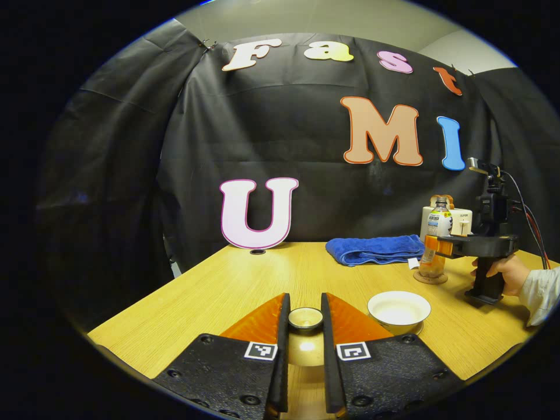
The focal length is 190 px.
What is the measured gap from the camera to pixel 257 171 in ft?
2.472

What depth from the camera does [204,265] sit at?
471mm

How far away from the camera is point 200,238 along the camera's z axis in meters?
0.697

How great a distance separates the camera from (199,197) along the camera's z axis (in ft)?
2.298

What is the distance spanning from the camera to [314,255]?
0.581 metres

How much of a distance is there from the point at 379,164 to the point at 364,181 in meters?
0.102

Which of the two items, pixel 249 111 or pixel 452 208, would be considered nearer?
pixel 452 208

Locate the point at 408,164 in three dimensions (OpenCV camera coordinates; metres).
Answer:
(0.532, -0.227, 0.632)

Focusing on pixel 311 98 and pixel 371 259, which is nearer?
pixel 371 259

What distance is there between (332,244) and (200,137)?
0.731 metres

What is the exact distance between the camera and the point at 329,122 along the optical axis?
65.4cm

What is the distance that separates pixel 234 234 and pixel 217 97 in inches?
28.84

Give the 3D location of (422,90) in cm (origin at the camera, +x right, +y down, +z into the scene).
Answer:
(69.5, -72.7, 55.4)

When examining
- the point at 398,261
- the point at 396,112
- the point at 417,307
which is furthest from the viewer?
the point at 396,112

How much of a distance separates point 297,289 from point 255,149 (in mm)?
633

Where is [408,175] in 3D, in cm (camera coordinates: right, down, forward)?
(53.5, -17.3, 64.3)

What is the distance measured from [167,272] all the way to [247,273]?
1.598ft

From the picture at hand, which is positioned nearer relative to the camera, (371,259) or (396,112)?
(371,259)

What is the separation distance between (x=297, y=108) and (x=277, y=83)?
0.640ft

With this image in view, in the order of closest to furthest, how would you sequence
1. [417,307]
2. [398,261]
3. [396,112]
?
[417,307] < [398,261] < [396,112]

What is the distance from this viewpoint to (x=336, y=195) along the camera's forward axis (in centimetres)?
70.9

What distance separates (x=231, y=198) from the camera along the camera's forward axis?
73.4 cm

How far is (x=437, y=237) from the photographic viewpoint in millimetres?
266
